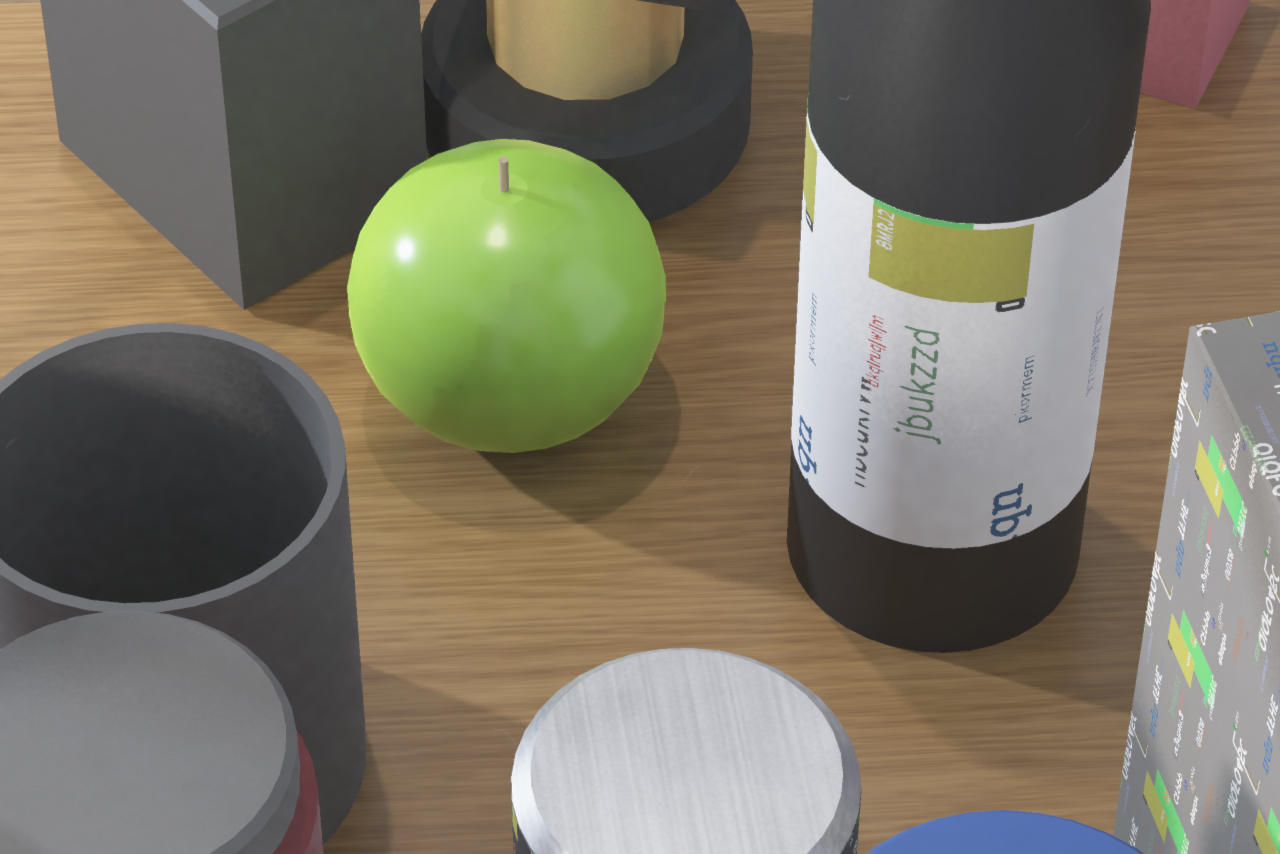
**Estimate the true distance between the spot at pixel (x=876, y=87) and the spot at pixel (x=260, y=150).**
230 mm.

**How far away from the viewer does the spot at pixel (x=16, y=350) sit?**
1070 mm.

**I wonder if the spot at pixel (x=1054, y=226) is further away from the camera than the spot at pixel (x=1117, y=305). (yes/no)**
No.

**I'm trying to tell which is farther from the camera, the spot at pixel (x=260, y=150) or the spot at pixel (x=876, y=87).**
The spot at pixel (x=260, y=150).

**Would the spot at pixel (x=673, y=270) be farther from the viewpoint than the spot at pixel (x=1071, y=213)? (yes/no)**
Yes.

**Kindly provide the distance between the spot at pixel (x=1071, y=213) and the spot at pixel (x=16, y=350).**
320 mm.

